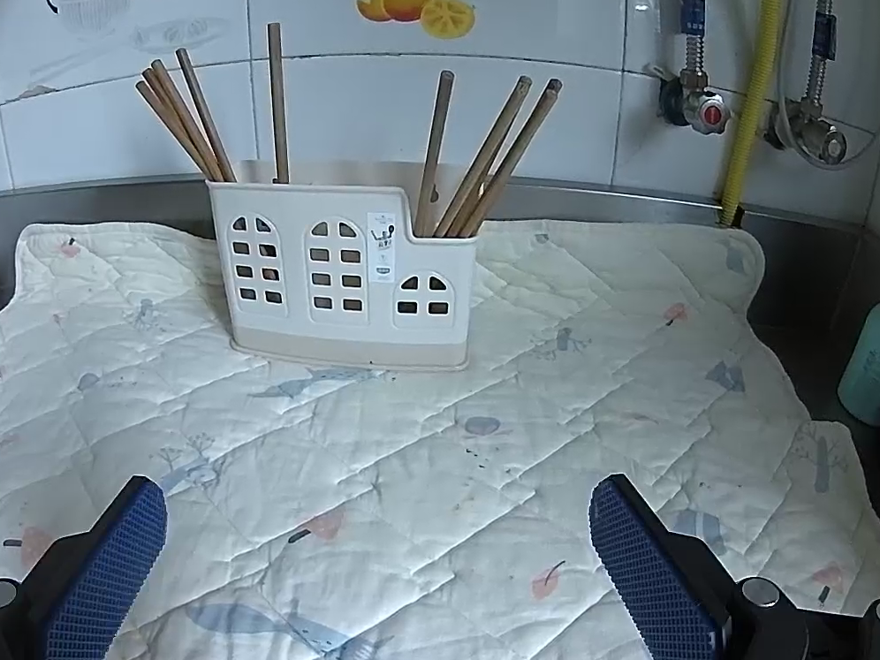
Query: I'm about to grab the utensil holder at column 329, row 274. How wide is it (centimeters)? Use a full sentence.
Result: The breadth of the utensil holder at column 329, row 274 is about 18.7 centimeters.
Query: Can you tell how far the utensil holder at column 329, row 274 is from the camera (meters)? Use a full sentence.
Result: The estimated depth of the utensil holder at column 329, row 274 from the camera is 0.381 meters.
